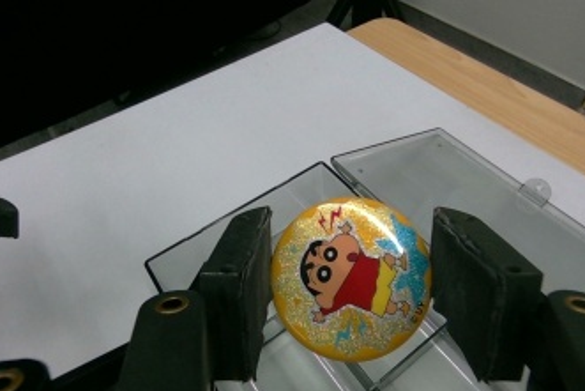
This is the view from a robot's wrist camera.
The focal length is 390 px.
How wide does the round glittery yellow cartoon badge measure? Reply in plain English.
My estimate is 0.036 m.

